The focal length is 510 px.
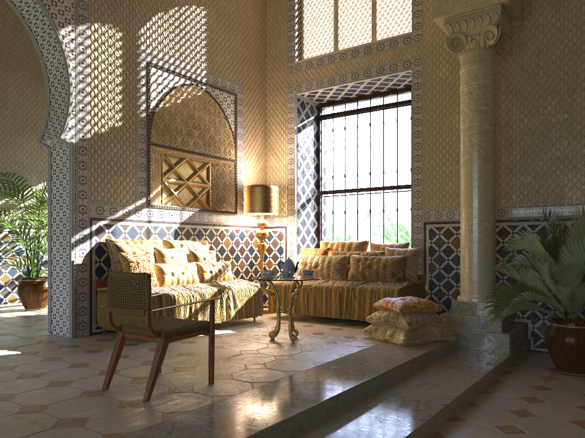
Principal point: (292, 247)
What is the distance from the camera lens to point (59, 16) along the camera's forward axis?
787cm

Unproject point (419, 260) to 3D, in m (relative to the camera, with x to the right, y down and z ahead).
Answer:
(2.50, 0.26, 9.93)

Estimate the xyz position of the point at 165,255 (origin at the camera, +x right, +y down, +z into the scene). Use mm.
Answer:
(-2235, 142, 8935)

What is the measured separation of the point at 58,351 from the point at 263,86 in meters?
7.72

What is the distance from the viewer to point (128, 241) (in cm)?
869

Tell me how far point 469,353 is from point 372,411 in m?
3.37

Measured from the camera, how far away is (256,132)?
38.9 ft

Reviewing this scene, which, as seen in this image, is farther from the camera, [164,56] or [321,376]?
[164,56]

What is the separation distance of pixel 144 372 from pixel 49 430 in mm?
1849

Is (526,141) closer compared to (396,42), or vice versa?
(526,141)

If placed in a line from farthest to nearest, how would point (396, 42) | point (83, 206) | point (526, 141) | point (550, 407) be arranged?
point (396, 42), point (526, 141), point (83, 206), point (550, 407)

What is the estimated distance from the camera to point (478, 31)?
27.4ft

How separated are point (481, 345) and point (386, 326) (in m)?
1.58

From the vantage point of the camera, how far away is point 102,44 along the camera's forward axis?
849 cm

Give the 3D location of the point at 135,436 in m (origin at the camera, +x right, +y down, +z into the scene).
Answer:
(-1.20, 1.45, 3.89)

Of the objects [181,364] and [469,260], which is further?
[469,260]

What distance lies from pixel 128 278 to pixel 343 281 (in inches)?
220

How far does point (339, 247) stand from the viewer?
34.9 ft

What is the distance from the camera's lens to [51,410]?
4468 mm

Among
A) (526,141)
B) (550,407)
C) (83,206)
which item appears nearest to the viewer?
(550,407)

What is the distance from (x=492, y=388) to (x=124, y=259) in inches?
225

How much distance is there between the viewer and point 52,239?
27.4ft

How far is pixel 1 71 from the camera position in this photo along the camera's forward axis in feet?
39.4
